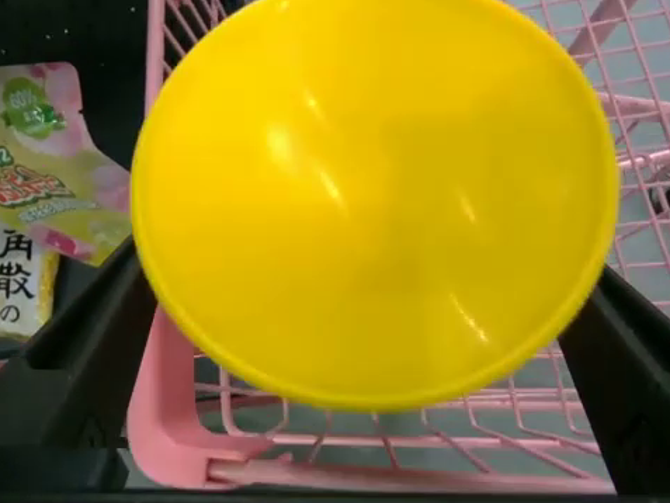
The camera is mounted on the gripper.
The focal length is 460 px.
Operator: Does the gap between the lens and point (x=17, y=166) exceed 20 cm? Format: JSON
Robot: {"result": true}
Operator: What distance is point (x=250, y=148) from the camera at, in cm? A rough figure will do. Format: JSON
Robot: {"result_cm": 9}
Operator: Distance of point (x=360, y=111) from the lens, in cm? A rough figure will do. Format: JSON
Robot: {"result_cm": 9}
